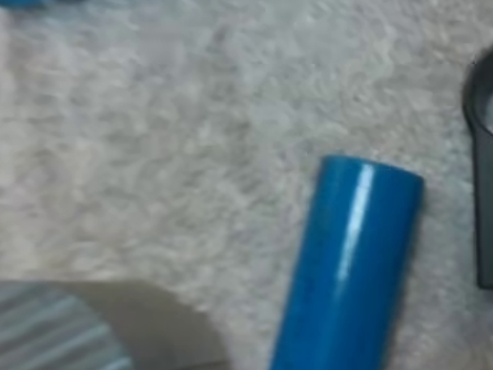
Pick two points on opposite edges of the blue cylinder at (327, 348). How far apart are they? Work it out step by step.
Real span ≈ 1.7 cm
Edge pixels: (279, 336), (382, 362)
Span in the image = √((382 − 279)² + (362 − 336)²) = 106 px
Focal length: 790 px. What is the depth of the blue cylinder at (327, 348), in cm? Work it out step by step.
Depth = focal length × real span / span in the image = 790 × 1.7 / 106 = 12.7 cm
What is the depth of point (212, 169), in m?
0.15
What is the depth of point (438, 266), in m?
0.14
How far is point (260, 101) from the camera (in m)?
0.15
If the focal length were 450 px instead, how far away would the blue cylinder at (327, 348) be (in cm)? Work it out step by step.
Depth = focal length × real span / span in the image = 450 × 1.7 / 106 = 7.2 cm
